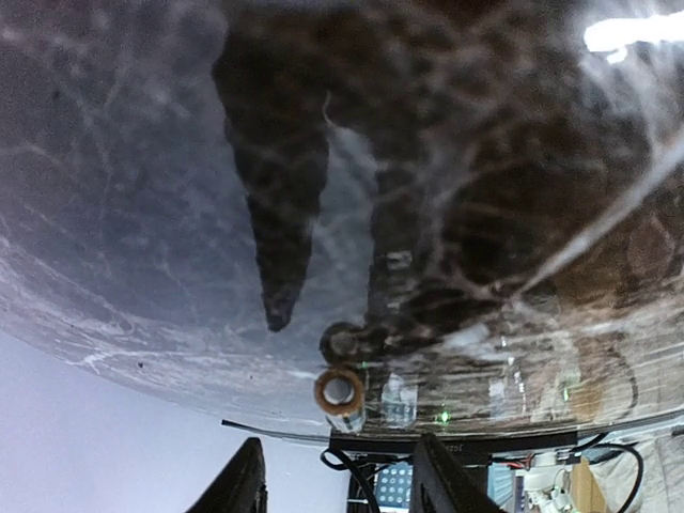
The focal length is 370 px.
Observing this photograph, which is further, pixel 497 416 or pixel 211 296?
pixel 497 416

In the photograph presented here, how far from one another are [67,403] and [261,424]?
0.146 meters

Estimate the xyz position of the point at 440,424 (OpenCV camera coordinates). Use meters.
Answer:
(0.049, 0.076, 0.150)

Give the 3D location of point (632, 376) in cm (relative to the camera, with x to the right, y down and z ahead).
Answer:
(8.0, 3.2, 7.2)

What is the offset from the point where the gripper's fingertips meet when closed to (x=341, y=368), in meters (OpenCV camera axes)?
(-0.001, -0.031, -0.018)

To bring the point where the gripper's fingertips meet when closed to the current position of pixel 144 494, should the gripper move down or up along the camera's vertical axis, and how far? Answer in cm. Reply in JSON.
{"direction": "down", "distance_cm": 14.6}

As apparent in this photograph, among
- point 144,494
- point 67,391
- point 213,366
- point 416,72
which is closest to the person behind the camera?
point 416,72

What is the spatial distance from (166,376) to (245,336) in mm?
83

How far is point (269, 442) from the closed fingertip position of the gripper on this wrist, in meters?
0.350

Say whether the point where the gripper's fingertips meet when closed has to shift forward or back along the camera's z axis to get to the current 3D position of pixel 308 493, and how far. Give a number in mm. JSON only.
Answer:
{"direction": "forward", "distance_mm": 334}

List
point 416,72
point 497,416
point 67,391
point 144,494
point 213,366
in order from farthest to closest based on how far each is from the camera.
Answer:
point 144,494
point 67,391
point 497,416
point 213,366
point 416,72

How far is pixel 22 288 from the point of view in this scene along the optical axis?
0.064 m

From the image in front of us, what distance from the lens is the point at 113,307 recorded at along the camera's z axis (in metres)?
0.062

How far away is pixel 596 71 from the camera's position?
0.015 meters

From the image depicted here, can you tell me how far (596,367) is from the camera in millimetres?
64

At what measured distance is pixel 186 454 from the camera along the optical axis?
286 mm

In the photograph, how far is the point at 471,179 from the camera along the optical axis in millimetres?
25

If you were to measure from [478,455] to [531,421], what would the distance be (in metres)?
0.107

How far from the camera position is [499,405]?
0.104m

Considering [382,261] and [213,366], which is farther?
[213,366]

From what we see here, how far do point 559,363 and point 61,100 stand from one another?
0.084 m

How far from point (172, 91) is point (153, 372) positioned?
12.8 centimetres

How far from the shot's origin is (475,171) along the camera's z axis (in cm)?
2.4

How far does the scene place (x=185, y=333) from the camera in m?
0.069

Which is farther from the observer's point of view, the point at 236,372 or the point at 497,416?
the point at 497,416

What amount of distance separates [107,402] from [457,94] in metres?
0.291

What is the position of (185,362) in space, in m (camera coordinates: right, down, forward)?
(-0.042, 0.030, 0.095)
